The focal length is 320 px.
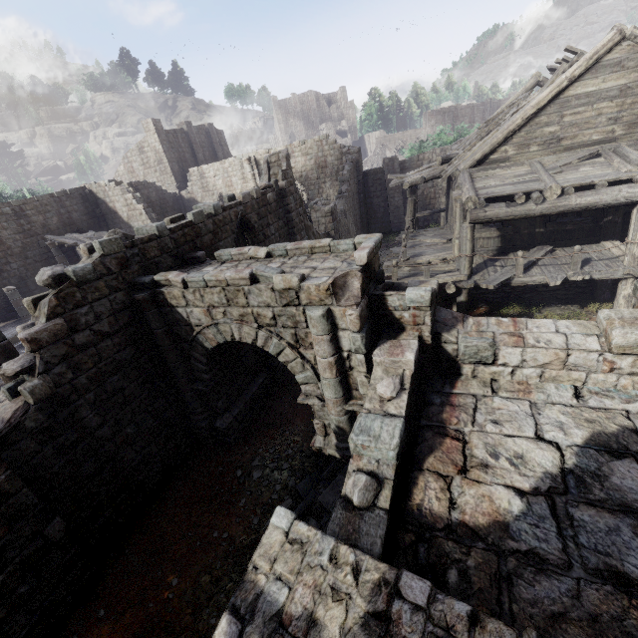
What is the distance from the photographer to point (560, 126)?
34.7ft

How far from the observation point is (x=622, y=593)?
3412mm

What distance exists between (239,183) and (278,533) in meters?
32.9

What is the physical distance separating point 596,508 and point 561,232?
1066cm

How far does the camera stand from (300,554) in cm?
353

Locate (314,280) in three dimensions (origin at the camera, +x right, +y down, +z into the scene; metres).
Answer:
(-0.08, -0.71, 5.88)

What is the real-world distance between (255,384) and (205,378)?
220cm

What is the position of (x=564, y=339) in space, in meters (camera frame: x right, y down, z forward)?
(4.52, 0.38, 5.87)

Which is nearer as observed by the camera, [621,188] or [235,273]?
[235,273]

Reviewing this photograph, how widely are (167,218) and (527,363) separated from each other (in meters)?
9.73

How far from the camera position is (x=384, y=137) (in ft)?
225

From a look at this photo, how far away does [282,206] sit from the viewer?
14930 millimetres

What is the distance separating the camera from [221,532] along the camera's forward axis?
692cm

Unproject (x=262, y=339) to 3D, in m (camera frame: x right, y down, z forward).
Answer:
(-1.22, 0.44, 6.93)

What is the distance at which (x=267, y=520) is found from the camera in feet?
22.7

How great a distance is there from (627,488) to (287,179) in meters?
14.8

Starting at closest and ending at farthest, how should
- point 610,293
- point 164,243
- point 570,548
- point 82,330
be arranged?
1. point 570,548
2. point 82,330
3. point 164,243
4. point 610,293

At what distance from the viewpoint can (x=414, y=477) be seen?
5043mm

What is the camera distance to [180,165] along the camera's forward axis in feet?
115

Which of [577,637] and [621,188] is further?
[621,188]

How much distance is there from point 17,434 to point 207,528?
4.14 meters

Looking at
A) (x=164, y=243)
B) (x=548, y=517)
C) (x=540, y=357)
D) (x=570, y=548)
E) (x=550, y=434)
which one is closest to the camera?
(x=570, y=548)

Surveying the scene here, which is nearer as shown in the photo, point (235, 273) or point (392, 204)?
point (235, 273)
